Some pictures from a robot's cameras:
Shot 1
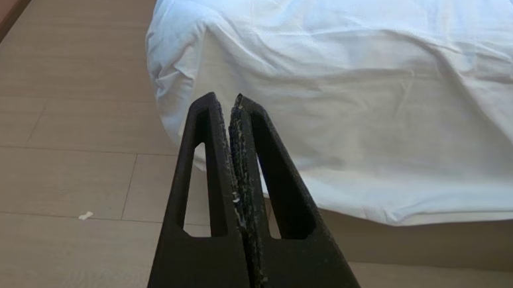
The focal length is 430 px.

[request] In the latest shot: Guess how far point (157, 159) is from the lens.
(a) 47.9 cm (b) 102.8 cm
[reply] b
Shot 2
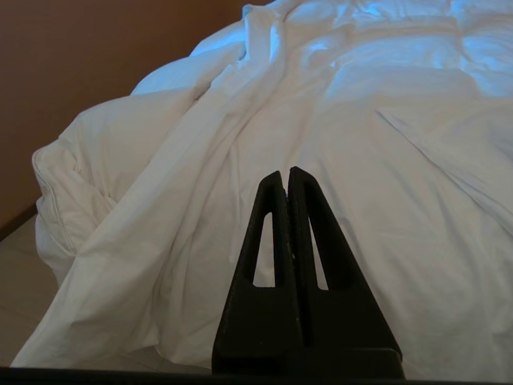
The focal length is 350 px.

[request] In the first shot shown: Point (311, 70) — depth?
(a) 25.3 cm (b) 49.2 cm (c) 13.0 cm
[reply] b
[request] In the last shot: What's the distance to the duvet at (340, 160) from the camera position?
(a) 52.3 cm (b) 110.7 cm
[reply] a
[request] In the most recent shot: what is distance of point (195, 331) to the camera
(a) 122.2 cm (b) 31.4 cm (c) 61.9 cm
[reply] c
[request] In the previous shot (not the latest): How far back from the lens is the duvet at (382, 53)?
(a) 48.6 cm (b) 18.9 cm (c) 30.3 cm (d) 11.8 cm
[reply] a
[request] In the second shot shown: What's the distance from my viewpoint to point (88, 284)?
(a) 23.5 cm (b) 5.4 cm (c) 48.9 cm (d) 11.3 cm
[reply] c
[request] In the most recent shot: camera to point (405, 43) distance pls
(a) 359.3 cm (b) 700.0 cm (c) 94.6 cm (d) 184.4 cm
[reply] c
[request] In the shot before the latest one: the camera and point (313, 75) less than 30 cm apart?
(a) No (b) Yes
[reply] a
